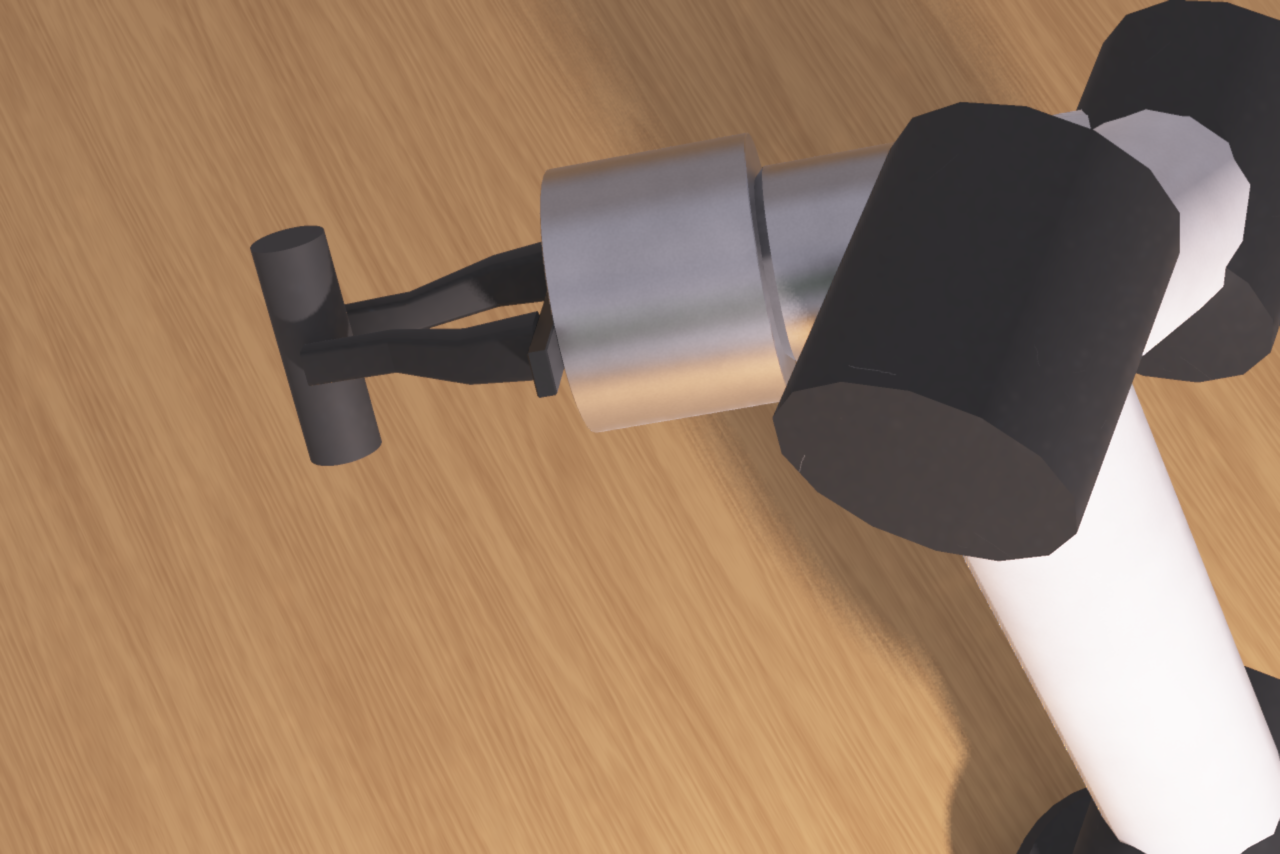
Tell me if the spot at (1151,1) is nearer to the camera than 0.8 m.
no
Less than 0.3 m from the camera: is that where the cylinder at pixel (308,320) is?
no
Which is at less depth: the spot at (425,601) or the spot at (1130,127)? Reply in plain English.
Comparing the spot at (425,601) and the spot at (1130,127), the smaller distance from the camera belongs to the spot at (1130,127).
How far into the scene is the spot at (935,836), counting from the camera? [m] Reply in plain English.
From the lens, the spot at (935,836) is about 0.957 m away.
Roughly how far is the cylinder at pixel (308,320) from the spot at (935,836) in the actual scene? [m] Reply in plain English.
From the cylinder at pixel (308,320) to the spot at (935,836) it is 0.352 m.
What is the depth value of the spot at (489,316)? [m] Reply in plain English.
The depth of the spot at (489,316) is 1.056 m.
